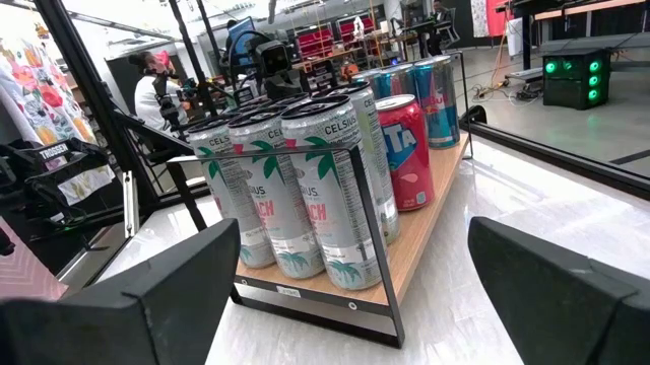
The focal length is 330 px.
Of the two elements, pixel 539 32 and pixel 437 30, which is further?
pixel 539 32

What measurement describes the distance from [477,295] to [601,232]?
0.509ft

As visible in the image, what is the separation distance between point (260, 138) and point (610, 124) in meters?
3.515

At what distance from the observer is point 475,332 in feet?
0.881

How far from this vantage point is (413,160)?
13.94 inches

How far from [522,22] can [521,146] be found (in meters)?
3.944

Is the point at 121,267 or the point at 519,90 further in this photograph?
the point at 519,90

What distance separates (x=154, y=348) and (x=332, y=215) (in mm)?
190

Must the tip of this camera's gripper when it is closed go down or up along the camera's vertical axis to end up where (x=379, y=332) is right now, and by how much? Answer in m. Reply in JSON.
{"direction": "down", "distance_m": 0.115}

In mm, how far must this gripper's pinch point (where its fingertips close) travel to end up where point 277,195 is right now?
174

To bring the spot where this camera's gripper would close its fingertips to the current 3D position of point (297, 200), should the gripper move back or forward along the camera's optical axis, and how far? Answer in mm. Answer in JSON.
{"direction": "forward", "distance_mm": 171}

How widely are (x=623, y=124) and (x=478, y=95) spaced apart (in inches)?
71.55

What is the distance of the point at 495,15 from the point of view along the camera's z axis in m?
3.603

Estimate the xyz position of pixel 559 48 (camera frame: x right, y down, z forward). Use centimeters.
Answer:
(244.1, -138.3, 340.7)

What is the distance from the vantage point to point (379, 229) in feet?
0.774

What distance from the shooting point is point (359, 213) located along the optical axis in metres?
0.251

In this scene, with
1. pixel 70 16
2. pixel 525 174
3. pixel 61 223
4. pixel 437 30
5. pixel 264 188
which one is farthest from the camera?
pixel 437 30

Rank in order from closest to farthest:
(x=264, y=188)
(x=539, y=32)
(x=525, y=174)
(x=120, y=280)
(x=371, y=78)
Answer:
(x=120, y=280), (x=264, y=188), (x=525, y=174), (x=371, y=78), (x=539, y=32)

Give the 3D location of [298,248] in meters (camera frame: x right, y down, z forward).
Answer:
(-0.025, 0.062, 0.298)

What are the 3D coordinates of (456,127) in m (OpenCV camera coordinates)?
(0.207, -0.084, 0.520)

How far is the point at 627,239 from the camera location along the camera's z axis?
0.317 meters

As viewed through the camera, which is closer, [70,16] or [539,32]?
[70,16]

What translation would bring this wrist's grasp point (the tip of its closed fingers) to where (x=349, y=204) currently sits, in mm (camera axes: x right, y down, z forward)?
(7, 0, 137)

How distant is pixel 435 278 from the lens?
0.337 meters

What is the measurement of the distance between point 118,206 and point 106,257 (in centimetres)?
26.5

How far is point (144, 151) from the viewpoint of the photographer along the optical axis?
0.798 metres

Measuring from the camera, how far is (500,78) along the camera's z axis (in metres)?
4.229
